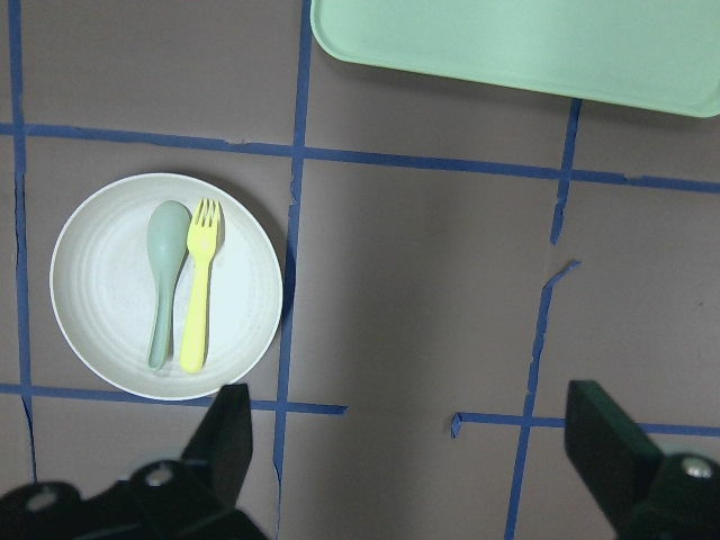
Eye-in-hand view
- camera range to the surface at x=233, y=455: 13 cm
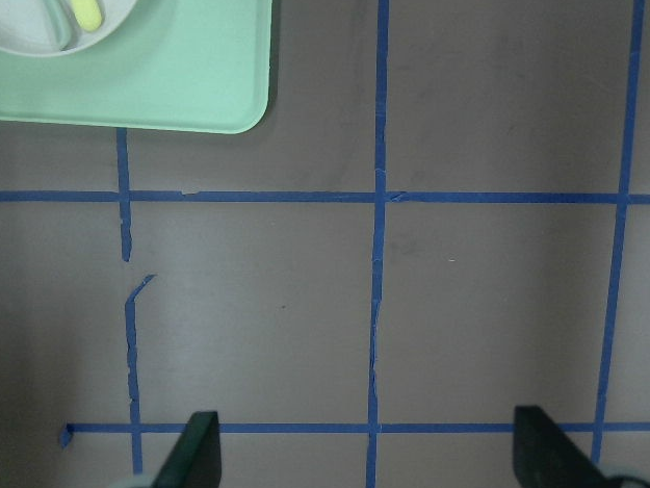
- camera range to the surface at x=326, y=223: 46 cm
